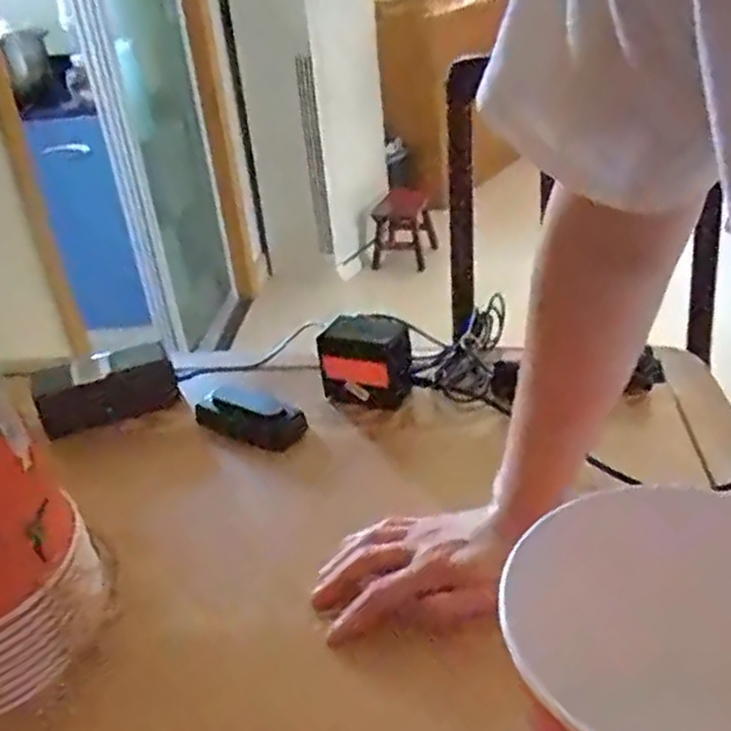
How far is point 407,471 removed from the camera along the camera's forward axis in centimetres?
66.4

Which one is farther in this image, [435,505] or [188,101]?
[188,101]

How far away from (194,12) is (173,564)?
2299 millimetres

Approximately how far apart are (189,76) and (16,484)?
7.300 feet

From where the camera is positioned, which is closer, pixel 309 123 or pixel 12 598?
pixel 12 598

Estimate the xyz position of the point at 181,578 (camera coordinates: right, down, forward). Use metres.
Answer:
(-0.134, 0.155, 0.566)

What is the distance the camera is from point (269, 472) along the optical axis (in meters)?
0.668

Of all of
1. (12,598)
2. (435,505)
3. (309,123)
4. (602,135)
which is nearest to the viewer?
(602,135)

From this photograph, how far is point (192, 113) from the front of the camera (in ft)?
8.008

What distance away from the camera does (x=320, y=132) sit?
108.07 inches

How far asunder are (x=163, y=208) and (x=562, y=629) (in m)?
2.142

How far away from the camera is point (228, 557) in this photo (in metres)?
0.591

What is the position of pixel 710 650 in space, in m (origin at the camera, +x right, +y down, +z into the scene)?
(0.188, 0.155, 0.424)

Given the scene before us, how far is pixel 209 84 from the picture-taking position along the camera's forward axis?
2.536 meters

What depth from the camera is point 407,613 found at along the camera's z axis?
496 mm

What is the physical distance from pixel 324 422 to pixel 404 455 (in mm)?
87

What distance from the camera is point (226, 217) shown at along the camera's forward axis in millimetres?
2716

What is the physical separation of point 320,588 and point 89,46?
1.900m

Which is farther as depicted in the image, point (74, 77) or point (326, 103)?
point (326, 103)

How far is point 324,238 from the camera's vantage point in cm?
289.2

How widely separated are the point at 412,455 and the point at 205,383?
221mm

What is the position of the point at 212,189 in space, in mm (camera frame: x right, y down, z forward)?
(-517, -596, 2632)

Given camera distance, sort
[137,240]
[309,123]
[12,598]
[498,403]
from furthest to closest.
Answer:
[309,123] → [137,240] → [498,403] → [12,598]
